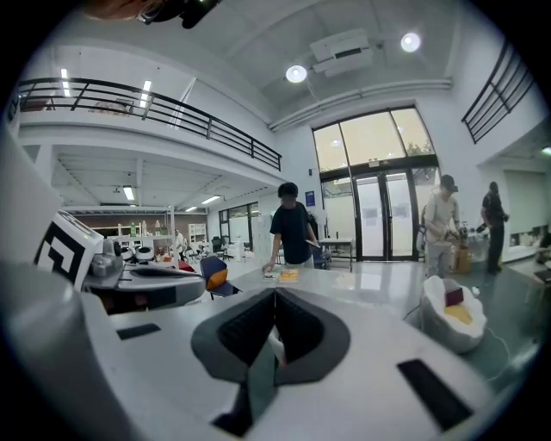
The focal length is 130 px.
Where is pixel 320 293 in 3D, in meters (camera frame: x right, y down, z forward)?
(0.292, 0.474, 0.789)

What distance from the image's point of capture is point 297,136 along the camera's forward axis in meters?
3.95

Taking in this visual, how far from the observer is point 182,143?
1674 mm

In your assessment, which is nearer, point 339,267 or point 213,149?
point 213,149

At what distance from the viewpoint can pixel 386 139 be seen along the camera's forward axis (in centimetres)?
269.9

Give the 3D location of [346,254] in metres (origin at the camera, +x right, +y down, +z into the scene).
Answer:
(1.743, 0.796, 2.999)

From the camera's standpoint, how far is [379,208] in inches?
120.12

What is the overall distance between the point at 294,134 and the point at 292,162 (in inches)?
41.23

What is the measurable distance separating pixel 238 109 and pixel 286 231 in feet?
12.93

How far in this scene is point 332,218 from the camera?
12.415 ft

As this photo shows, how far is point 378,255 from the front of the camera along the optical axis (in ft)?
10.08

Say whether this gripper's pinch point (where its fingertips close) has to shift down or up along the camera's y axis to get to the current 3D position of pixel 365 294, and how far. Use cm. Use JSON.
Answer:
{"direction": "down", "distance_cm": 41.1}

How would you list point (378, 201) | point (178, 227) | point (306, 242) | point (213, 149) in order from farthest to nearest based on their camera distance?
1. point (178, 227)
2. point (378, 201)
3. point (213, 149)
4. point (306, 242)

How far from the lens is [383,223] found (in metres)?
2.98

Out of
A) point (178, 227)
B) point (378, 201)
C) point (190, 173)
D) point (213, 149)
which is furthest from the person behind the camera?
point (178, 227)

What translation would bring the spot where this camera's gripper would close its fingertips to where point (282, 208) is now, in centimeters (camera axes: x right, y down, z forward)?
(6.7, -21.4, 128.3)

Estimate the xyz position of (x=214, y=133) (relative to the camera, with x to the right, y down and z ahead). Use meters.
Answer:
(-1.360, -1.941, 2.347)

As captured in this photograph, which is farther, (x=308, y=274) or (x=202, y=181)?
(x=202, y=181)

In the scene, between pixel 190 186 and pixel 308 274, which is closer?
pixel 308 274

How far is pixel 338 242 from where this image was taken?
9.126 ft

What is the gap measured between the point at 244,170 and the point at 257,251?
282.5 cm

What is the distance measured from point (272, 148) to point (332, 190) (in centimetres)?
243.3

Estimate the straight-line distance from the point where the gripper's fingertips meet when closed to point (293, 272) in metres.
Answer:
1.20

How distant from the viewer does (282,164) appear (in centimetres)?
429.1

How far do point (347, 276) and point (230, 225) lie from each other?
541.7 centimetres

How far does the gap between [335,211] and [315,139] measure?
256.9cm

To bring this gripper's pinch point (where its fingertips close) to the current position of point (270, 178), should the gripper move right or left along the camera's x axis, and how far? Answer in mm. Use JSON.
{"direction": "left", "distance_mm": 175}
